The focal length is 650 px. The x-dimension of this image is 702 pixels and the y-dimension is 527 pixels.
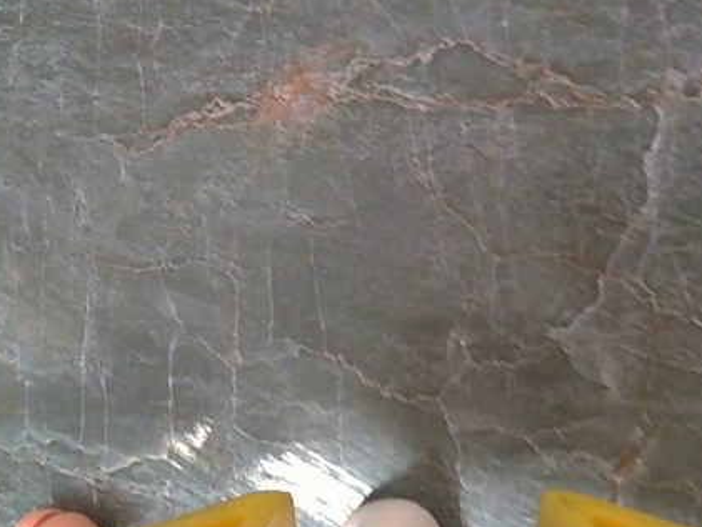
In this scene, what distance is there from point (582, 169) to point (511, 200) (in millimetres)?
12

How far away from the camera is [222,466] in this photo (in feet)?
0.428

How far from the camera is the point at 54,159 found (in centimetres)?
13.9

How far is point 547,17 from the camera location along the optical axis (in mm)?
100

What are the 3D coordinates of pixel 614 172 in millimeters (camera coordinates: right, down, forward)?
(41, -14, 98)

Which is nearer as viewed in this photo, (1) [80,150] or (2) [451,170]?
(2) [451,170]

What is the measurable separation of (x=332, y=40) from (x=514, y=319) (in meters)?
0.057

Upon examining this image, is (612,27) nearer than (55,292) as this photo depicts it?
Yes

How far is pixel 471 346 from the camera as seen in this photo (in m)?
0.109

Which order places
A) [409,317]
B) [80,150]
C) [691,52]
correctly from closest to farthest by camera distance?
[691,52]
[409,317]
[80,150]

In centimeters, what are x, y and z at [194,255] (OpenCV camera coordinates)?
(-3.0, -0.1, 12.8)

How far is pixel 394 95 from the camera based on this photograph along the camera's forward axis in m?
0.111

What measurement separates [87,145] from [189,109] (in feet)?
0.081

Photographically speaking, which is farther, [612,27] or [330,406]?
[330,406]

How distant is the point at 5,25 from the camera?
0.460 ft

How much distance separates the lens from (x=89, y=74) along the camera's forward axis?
134 mm

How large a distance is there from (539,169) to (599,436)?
0.146 feet

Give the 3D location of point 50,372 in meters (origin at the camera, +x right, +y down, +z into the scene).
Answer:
(-0.064, 0.023, 0.145)

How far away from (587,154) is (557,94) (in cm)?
1.1

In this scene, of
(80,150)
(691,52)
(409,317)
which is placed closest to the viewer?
(691,52)

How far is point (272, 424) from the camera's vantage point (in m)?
0.125

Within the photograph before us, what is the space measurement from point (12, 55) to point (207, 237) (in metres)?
0.058

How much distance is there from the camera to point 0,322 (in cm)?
14.8
